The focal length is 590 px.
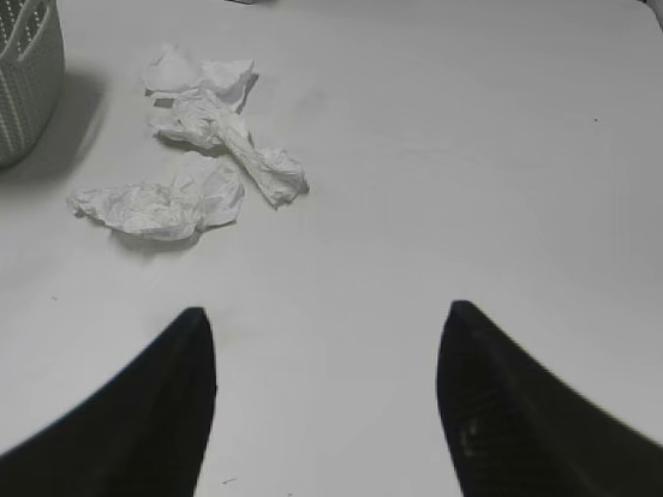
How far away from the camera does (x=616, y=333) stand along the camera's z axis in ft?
1.120

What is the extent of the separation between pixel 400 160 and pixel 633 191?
16.4cm

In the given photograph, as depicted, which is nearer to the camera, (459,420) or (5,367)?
(459,420)

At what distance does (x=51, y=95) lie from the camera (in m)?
0.400

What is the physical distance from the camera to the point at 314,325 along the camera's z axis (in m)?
0.337

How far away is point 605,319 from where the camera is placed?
34.7cm

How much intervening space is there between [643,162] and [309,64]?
270 mm

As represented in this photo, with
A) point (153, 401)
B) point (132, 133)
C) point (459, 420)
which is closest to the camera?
point (153, 401)

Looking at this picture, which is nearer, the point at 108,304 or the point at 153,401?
the point at 153,401

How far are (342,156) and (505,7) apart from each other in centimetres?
26.4

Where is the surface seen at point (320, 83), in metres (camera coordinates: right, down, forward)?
(-0.009, -0.134, 0.475)

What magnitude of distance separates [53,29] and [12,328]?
18.9cm

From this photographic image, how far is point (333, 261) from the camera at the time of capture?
1.200 feet

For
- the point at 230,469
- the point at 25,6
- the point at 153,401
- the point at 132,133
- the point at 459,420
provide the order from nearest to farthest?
the point at 153,401 < the point at 459,420 < the point at 230,469 < the point at 25,6 < the point at 132,133

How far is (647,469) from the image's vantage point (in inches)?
2.63

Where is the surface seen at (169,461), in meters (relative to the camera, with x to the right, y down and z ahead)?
(-0.025, 0.032, 0.092)

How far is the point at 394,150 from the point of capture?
0.429 m

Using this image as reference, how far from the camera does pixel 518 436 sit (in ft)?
0.265

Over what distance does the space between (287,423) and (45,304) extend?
156 millimetres

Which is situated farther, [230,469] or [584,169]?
[584,169]

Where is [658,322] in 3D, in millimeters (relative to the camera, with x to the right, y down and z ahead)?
(191, 43, 347)

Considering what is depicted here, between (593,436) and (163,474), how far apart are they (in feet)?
0.196

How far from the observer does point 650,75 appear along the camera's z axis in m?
0.501
